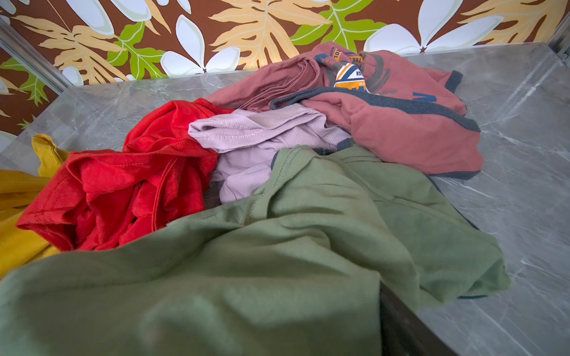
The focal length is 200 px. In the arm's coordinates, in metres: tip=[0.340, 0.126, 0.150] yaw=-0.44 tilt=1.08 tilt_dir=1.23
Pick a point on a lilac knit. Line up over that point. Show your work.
Lilac knit: pixel (262, 136)
Spot straight below the gripper: (306, 308)
Error right in the picture ≈ -0.032 m
Error up in the picture ≈ 0.153 m
Picture right, in the arm's axes = (cos(yaw), sin(yaw)) = (cos(-0.44), sin(-0.44)) = (0.905, -0.426)
Picture up, in the arm's axes = (-sin(yaw), cos(yaw)) = (0.426, 0.905)
Move = error right · picture right + error up · picture up = -0.032 · (0.905, -0.426) + 0.153 · (0.426, 0.905) = (0.036, 0.152) m
Goal = tip + move = (0.340, 0.126) + (0.036, 0.152) = (0.376, 0.278) m
Distance to move = √(0.036² + 0.152²) = 0.156 m
Lined up before the move (within 0.02 m)? 0.156 ≥ 0.02, so no
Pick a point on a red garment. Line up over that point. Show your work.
Red garment: pixel (123, 184)
Spot straight below the gripper: (306, 308)
Error right in the picture ≈ -0.158 m
Error up in the picture ≈ 0.091 m
Picture right, in the arm's axes = (cos(yaw), sin(yaw)) = (cos(-0.44), sin(-0.44)) = (0.905, -0.426)
Picture up, in the arm's axes = (-sin(yaw), cos(yaw)) = (0.426, 0.905)
Move = error right · picture right + error up · picture up = -0.158 · (0.905, -0.426) + 0.091 · (0.426, 0.905) = (-0.104, 0.150) m
Goal = tip + move = (0.340, 0.126) + (-0.104, 0.150) = (0.236, 0.276) m
Distance to move = √((-0.104)² + 0.150²) = 0.183 m
Lined up before the move (within 0.02 m)? 0.183 ≥ 0.02, so no
